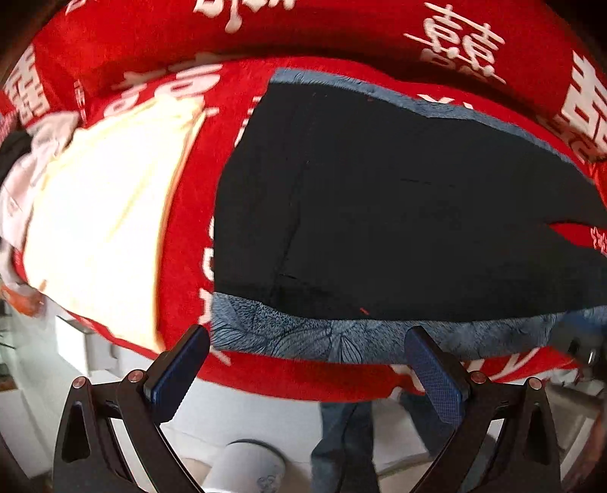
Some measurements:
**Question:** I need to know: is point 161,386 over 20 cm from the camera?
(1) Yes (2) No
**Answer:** (2) No

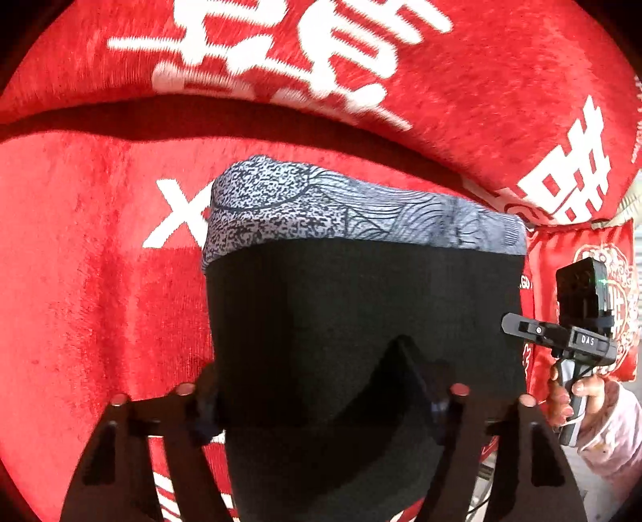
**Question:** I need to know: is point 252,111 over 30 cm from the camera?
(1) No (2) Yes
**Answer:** (1) No

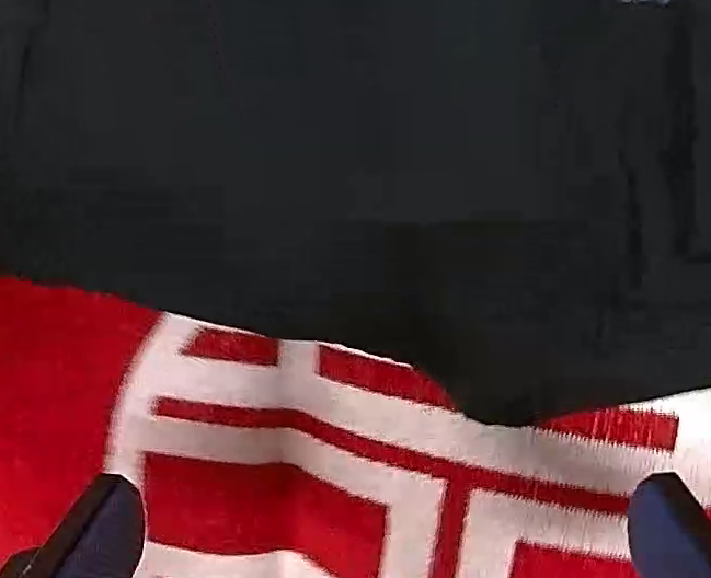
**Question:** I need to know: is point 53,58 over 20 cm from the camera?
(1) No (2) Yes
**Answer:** (2) Yes

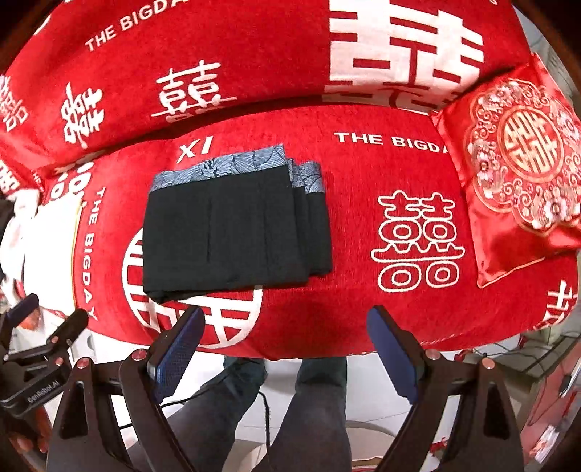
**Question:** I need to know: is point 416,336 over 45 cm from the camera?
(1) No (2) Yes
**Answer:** (1) No

